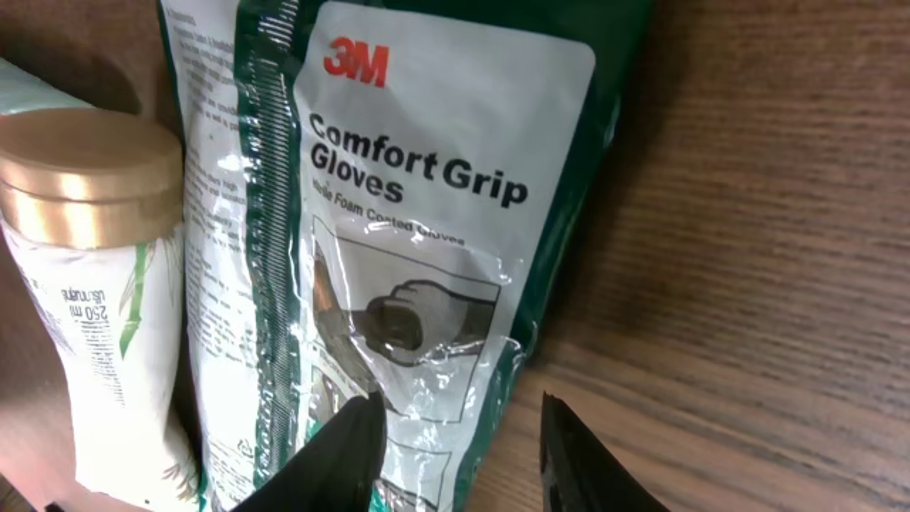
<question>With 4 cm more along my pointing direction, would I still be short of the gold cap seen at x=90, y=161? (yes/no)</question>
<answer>Yes</answer>
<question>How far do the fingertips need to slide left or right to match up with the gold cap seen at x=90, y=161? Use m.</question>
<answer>Left 0.104 m</answer>
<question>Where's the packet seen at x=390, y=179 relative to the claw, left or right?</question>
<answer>Left</answer>
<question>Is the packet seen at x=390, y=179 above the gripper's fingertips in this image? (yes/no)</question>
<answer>Yes</answer>
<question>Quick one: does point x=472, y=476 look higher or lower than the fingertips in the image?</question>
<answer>Lower</answer>
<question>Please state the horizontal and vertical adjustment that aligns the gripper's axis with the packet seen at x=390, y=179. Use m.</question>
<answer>Left 0.012 m, up 0.046 m</answer>
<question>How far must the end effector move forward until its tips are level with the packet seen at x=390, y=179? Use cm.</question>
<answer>2.0 cm</answer>
